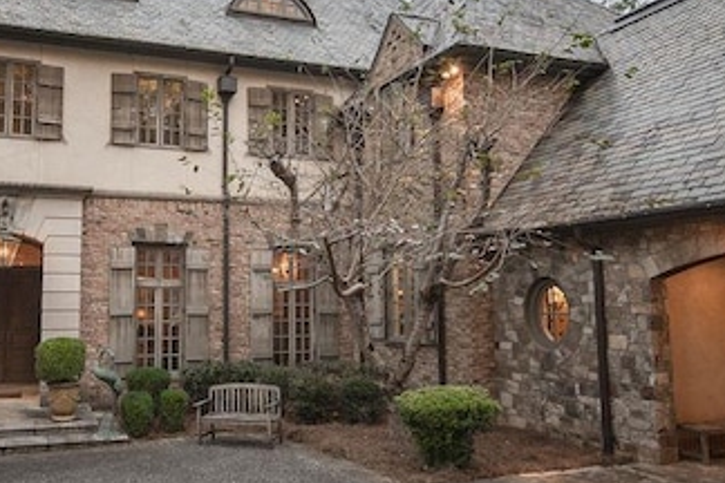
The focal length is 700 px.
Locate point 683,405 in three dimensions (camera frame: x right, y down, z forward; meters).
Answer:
(4.27, 2.16, 10.68)

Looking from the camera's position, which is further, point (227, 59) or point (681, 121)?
point (227, 59)

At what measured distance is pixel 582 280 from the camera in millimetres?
10221

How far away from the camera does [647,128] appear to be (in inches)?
410

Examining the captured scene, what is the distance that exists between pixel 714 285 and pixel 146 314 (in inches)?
354

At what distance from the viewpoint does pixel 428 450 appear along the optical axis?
883 cm

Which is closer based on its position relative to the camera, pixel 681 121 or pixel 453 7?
pixel 681 121

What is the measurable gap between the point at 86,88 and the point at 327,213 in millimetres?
5253

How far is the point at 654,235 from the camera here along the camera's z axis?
9.33 m

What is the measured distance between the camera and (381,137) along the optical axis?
36.8 feet

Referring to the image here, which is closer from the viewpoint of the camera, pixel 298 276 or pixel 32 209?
pixel 32 209

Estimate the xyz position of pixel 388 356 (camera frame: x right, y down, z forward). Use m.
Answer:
(0.38, 2.02, 13.16)

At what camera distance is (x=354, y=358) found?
1421 cm

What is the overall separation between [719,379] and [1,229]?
1102 centimetres

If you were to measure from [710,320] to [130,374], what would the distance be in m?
8.74

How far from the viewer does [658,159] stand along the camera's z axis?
9595mm

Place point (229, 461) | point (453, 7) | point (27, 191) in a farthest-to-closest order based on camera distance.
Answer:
point (453, 7)
point (27, 191)
point (229, 461)

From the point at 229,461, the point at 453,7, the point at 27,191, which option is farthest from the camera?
the point at 453,7

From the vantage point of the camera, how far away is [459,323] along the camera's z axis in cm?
1182

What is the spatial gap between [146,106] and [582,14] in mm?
8747

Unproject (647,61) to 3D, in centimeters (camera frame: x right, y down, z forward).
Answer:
(453, -297, 1186)

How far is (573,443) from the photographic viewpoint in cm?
1037

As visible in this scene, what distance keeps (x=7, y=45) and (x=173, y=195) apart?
12.9 feet
